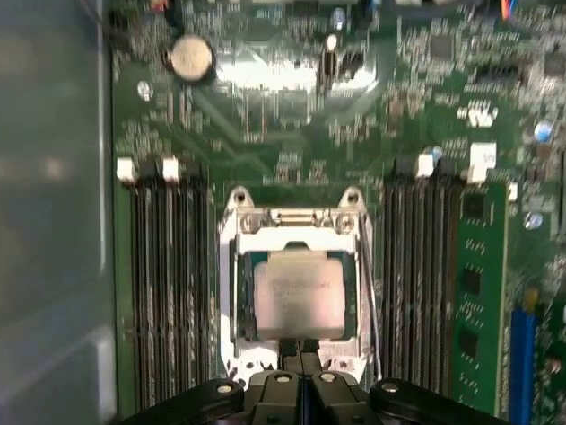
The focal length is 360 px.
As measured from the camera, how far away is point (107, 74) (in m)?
0.170

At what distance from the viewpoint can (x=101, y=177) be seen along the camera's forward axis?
0.167 m

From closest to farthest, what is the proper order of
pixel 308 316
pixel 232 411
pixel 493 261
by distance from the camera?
1. pixel 232 411
2. pixel 493 261
3. pixel 308 316

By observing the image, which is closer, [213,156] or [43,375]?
[43,375]

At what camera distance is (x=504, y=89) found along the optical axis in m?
0.178

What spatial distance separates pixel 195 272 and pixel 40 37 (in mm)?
113

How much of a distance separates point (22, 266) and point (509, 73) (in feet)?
0.740

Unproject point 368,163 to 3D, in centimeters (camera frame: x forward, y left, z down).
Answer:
(17.7, -4.2, -2.4)

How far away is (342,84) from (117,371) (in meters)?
0.182

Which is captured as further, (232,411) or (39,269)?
(39,269)

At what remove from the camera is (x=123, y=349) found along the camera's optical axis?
17.5cm

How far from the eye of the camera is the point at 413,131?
0.178m

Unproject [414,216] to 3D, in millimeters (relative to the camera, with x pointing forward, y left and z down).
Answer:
(175, -65, 2)

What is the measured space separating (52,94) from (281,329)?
137 mm

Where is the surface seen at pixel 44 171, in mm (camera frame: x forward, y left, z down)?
(126, 86, -15)

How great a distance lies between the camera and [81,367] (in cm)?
15.2

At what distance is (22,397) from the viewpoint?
0.116m

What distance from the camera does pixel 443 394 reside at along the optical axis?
179 mm

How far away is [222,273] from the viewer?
0.576ft

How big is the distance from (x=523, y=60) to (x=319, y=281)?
150mm

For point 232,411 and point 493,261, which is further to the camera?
point 493,261

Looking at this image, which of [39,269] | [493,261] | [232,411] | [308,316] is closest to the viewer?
[232,411]

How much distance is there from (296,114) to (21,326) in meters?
0.140
